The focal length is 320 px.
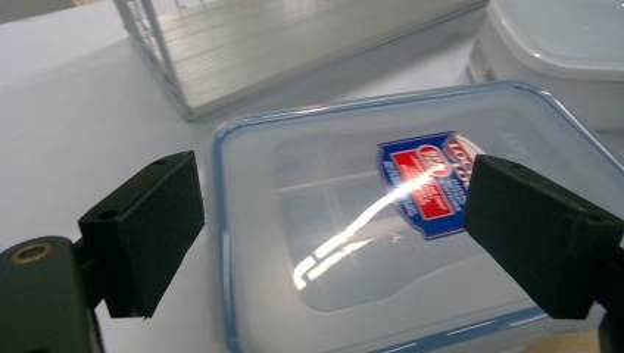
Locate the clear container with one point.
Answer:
(412,221)

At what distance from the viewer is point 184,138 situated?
0.246m

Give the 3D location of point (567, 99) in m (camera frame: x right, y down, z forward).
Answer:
(0.188, -0.057, 0.234)

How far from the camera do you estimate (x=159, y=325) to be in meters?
0.167

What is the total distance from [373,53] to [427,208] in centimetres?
23.3

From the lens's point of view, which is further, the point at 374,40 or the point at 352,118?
the point at 374,40

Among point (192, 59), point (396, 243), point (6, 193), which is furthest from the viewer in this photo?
point (192, 59)

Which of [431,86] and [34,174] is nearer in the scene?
[34,174]

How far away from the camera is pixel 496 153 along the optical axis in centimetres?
15.2

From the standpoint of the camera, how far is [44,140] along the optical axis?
0.241m

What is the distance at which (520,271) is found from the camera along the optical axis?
0.262 ft

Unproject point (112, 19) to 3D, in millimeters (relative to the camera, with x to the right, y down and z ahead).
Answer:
(-220, -173, 349)

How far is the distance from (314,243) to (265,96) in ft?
0.595

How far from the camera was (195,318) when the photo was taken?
169 millimetres

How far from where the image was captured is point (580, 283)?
0.068 m

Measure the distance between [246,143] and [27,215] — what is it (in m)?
0.164

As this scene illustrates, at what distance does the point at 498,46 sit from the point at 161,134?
0.270 m

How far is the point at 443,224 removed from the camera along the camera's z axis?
0.429ft
